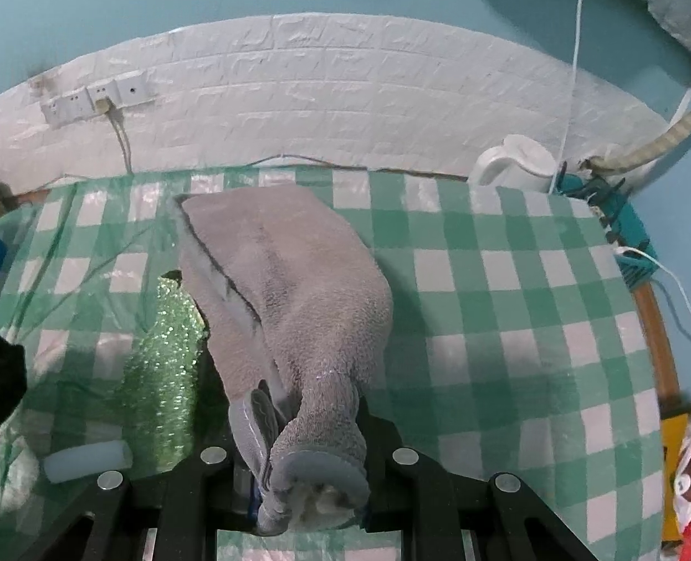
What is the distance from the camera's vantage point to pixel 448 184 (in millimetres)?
280

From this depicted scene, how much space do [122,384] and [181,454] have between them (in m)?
0.065

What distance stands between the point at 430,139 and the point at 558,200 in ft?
1.631

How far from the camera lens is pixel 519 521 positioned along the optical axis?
52 millimetres

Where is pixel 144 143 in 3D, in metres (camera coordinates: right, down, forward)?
(-0.484, -0.351, 0.692)

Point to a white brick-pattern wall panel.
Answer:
[324,92]

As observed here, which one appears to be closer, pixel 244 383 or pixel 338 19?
pixel 244 383

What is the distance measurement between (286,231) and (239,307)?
47mm

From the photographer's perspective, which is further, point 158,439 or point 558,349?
point 558,349

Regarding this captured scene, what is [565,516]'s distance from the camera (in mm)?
156

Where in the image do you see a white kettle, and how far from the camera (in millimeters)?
[518, 164], 546 millimeters

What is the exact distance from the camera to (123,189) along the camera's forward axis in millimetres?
257

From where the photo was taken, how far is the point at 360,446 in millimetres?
80

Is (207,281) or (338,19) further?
(338,19)

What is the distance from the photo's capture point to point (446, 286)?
0.249 m

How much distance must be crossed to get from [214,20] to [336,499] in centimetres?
71.3

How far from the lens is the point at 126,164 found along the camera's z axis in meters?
0.737

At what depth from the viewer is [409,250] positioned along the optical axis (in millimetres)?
260

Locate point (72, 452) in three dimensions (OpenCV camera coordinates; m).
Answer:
(-0.172, 0.108, 0.145)

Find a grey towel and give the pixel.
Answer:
(291, 302)
